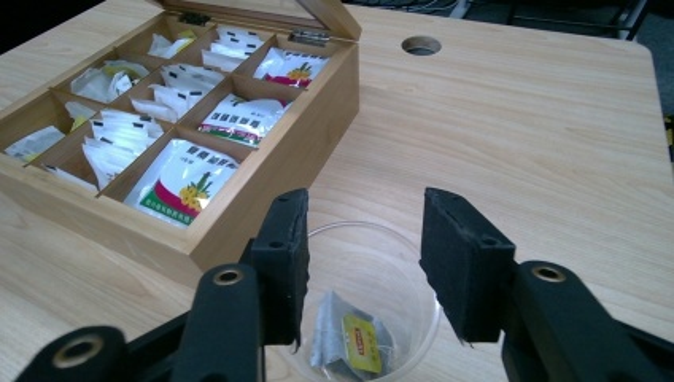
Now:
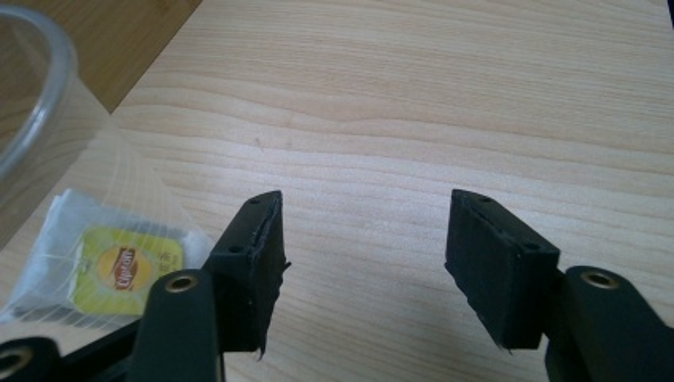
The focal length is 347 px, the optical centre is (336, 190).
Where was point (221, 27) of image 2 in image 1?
[363, 157]
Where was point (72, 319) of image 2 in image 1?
[348, 373]
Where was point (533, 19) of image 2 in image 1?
[586, 193]
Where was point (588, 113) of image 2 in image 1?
[625, 273]
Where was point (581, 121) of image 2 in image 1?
[619, 277]
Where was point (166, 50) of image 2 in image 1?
[324, 168]
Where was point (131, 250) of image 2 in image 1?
[358, 330]
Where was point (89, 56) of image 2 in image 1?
[295, 180]
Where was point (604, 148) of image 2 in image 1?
[636, 300]
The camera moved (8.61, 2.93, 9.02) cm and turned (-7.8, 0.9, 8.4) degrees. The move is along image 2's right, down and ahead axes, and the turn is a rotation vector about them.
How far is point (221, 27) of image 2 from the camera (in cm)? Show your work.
Match in image 1: (363, 157)
Lens distortion: small
Corrected for the turn = (363, 157) rotated by (7.8, -0.9, -8.4) degrees = (349, 105)
Disparity in x = 349 − 221 = 128 px
Pixels from centre = 349 − 336 = 13 px
Depth = (focal length × move right − pixels from centre × move ahead) / disparity = (347 × 8.61 − 13 × 9.02) / 128 = (2987.67 − 117.26) / 128 = 2870.41 / 128 = 22.4 cm
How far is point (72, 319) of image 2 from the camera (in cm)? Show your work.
Match in image 1: (348, 373)
Lens distortion: small
Corrected for the turn = (348, 373) rotated by (7.8, -0.9, -8.4) degrees = (364, 313)
Disparity in x = 364 − 72 = 292 px
Pixels from centre = 364 − 336 = 28 px
Depth = (focal length × move right − pixels from centre × move ahead) / disparity = (347 × 8.61 − 28 × 9.02) / 292 = (2987.67 − 252.56) / 292 = 2735.11 / 292 = 9.4 cm
